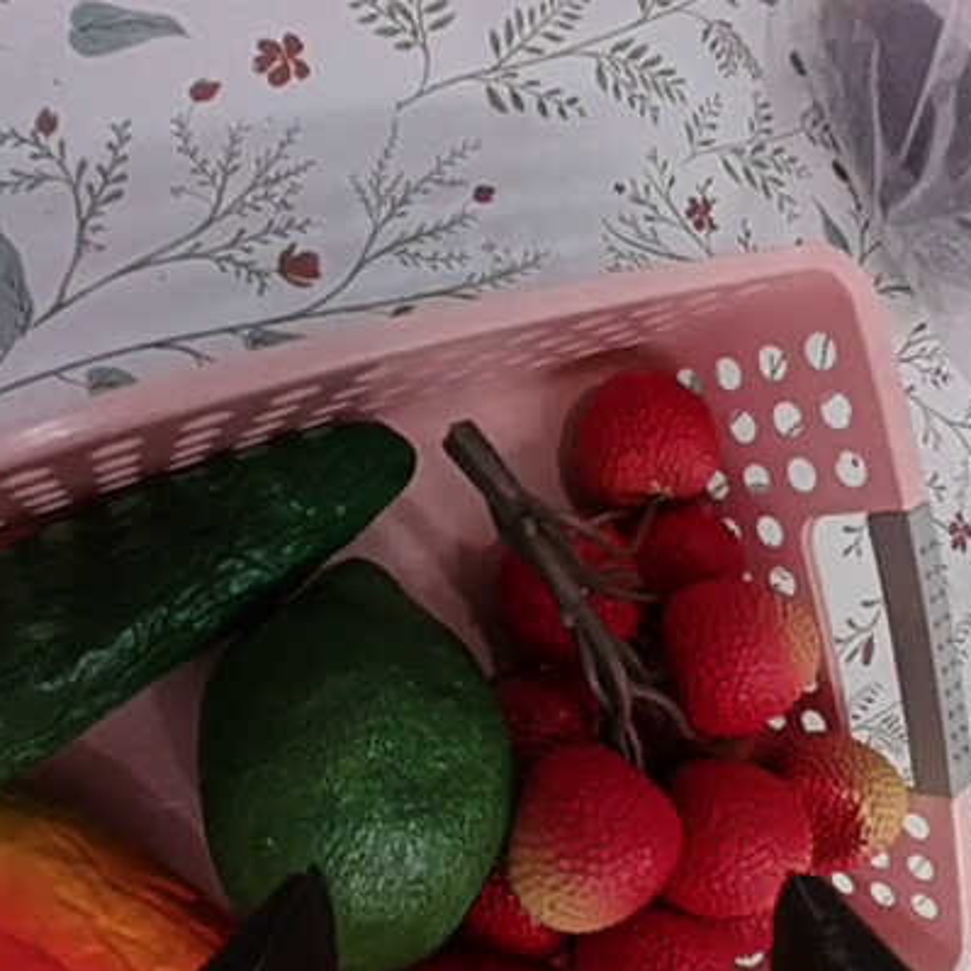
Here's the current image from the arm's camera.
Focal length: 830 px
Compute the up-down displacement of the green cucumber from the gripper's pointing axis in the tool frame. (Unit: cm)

up: 1.0 cm

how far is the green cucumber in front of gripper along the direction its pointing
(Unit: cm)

~4.4 cm

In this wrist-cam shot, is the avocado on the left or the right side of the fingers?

left

